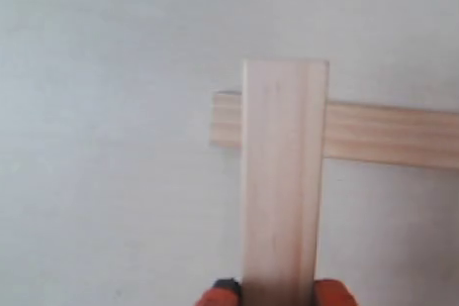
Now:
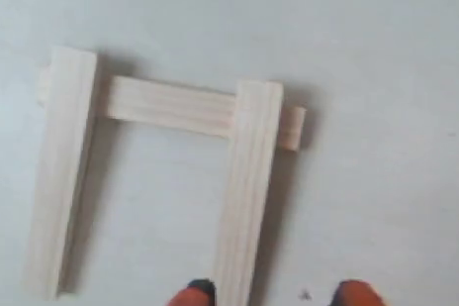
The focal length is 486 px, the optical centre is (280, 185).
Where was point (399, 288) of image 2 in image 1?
out of view
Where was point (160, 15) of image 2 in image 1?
out of view
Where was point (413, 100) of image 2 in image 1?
out of view
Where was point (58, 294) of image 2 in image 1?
out of view
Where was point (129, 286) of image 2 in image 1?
hidden
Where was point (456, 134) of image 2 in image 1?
out of view
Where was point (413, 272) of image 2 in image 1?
out of view
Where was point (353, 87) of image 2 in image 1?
out of view
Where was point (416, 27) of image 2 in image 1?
out of view
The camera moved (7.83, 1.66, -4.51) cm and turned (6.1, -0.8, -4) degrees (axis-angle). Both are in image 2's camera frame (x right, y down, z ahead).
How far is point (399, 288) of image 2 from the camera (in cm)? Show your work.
In image 1: out of view, so can't triangulate
Depth ≈ 20.3 cm
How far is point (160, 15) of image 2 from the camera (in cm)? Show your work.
In image 1: out of view, so can't triangulate
Depth ≈ 19.0 cm
